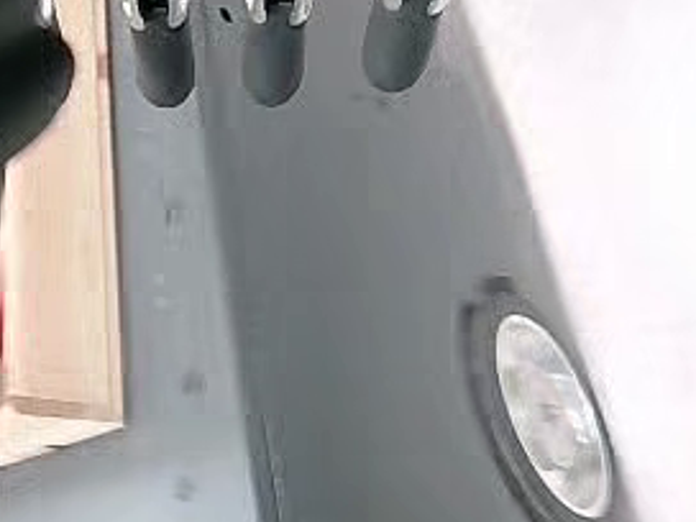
[request] Depth check: which is nearer the camera, pixel <423, 34> or pixel <3, 390>?
[reply] pixel <423, 34>
[request] Check whether the distance from the camera to pixel <643, 513> exceeds 48 centimeters. Return a boolean.
[reply] True
[request] At what distance from the camera does pixel <692, 252> appear? (in cm) A rough figure will do. Digits only.
[reply] 68
